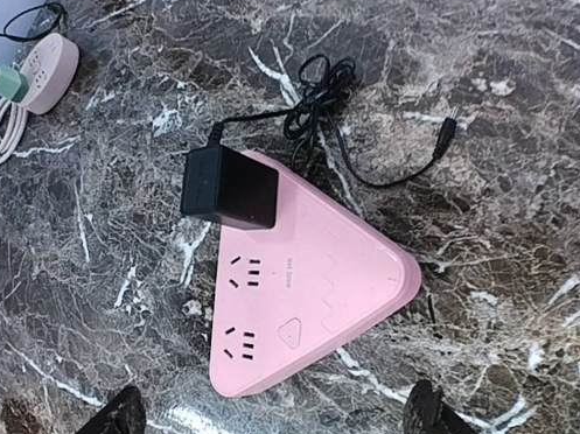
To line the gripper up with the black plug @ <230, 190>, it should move 2.1 centimeters to the left and 1.1 centimeters up.
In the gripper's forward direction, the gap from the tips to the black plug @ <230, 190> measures 11.4 centimeters.
